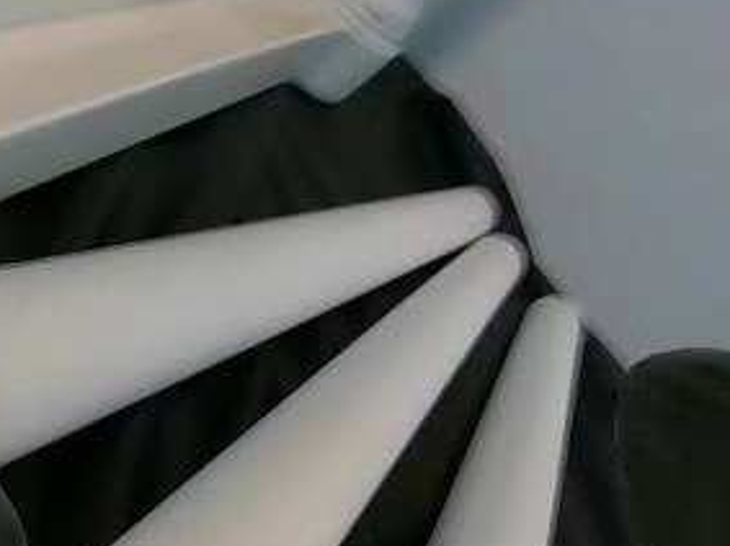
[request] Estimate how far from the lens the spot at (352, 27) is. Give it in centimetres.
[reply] 48.1 cm
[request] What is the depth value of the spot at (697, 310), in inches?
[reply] 24.0 in
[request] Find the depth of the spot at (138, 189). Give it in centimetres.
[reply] 29.3 cm
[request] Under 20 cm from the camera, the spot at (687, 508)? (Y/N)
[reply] Y
